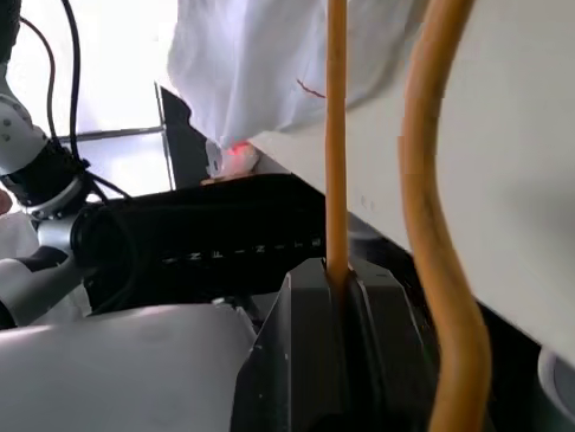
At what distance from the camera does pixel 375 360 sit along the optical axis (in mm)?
63

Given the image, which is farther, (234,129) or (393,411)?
(234,129)

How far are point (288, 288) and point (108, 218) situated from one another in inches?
14.00

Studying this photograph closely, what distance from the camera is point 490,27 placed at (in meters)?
0.105

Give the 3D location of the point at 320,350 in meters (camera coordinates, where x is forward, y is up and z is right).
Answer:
(0.063, -0.018, 0.005)

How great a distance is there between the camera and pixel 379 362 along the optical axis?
6.2cm

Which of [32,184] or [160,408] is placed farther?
[32,184]

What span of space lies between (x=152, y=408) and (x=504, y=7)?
0.722 feet

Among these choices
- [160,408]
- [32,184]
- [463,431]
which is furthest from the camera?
[32,184]

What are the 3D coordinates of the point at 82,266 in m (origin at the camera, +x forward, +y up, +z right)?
(0.398, -0.044, -0.176)

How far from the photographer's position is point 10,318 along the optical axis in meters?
0.351

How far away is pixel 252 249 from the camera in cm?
83.8

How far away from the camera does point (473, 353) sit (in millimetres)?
52

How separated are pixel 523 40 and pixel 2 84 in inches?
13.87

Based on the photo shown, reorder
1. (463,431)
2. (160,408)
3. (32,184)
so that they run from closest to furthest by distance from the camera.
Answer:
(463,431) → (160,408) → (32,184)

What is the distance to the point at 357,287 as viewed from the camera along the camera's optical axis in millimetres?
76

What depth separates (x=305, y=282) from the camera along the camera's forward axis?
0.249ft

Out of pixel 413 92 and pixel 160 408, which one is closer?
pixel 413 92

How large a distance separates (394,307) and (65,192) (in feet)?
1.187

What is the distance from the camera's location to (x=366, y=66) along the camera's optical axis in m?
0.166

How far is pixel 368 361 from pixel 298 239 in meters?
0.776

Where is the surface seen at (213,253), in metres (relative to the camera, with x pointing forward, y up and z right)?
(0.835, -0.067, -0.131)
